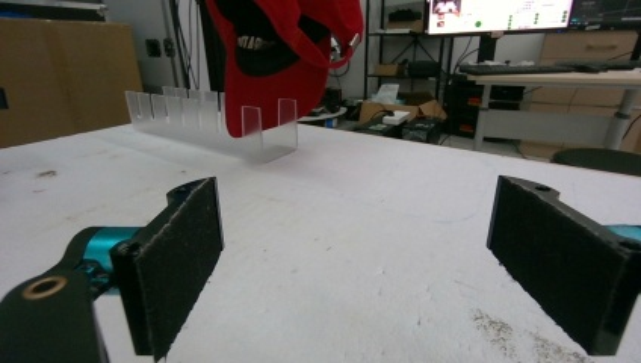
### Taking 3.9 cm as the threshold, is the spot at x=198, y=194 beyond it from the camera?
Yes.

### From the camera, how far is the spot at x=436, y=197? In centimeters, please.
That's 30.1 cm.

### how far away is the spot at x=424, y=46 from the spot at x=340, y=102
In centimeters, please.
It comes to 96.2 cm.

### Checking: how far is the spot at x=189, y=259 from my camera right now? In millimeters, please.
Depth: 79 mm.

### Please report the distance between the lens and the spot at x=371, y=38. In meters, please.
Looks like 3.246 m.

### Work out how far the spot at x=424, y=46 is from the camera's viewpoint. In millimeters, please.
Close to 3045 mm.

